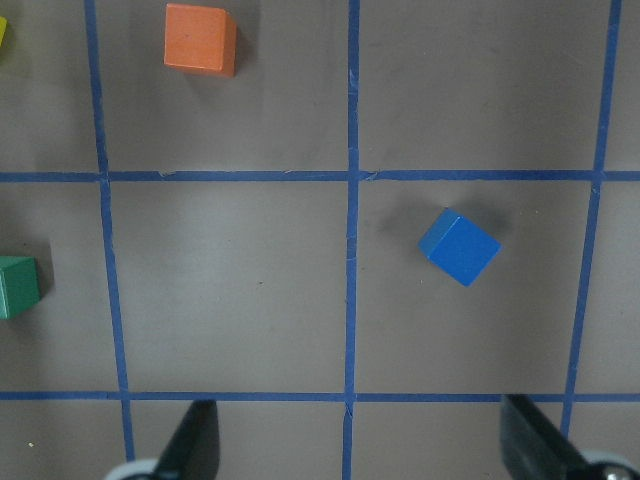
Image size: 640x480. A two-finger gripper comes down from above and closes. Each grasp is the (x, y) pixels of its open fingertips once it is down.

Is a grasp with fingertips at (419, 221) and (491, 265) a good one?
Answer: Yes

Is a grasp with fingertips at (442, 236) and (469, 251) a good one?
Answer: No

